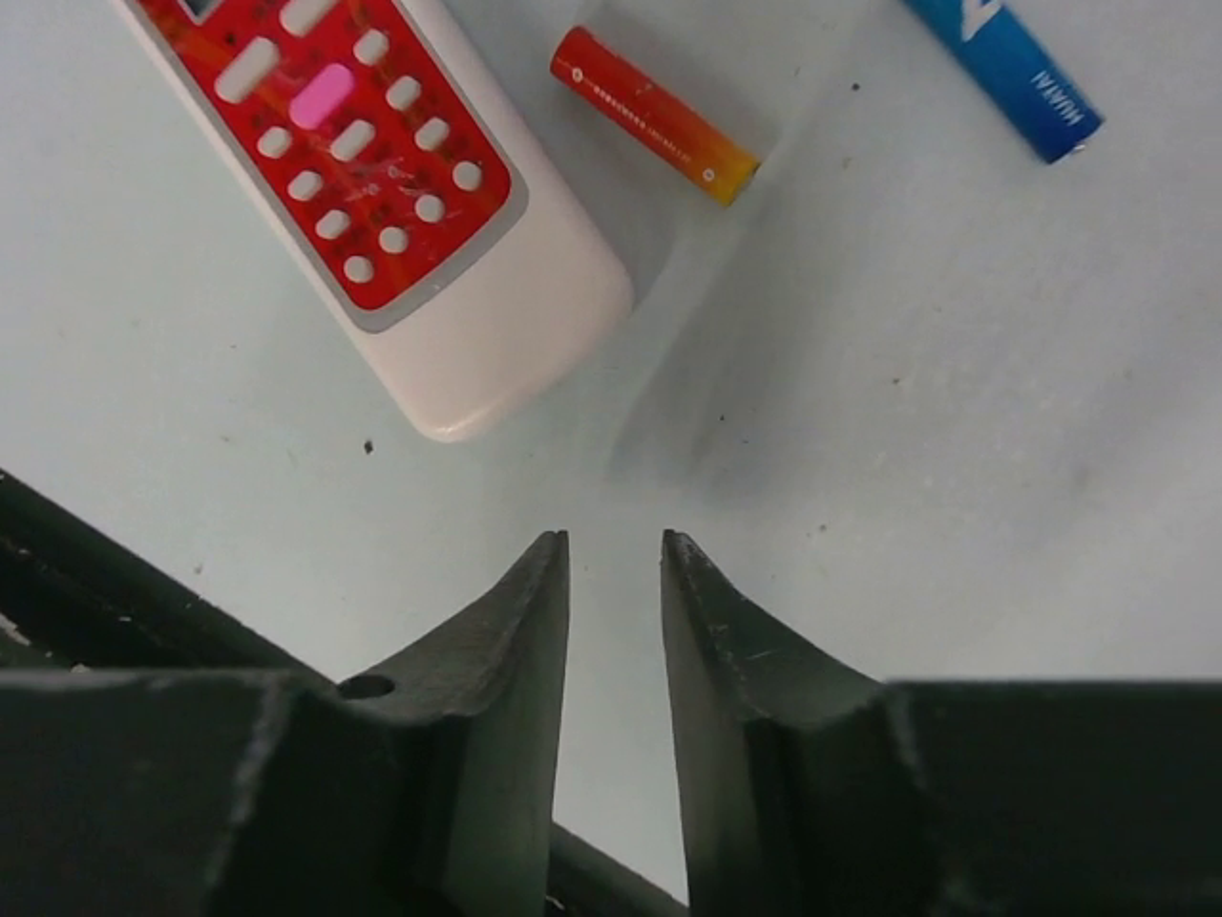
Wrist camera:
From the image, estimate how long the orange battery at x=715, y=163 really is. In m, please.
Approx. 0.043 m.
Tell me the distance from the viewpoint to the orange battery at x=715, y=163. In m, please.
Approx. 0.136 m.
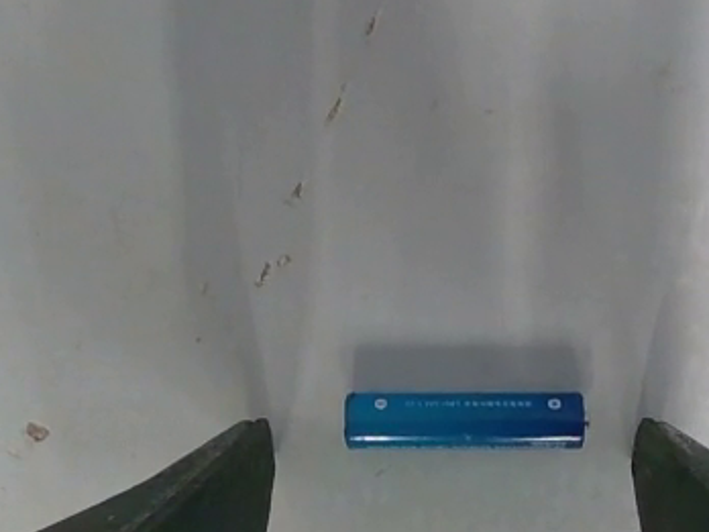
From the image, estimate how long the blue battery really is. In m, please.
Approx. 0.044 m.
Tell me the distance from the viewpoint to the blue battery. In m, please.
Approx. 0.146 m.
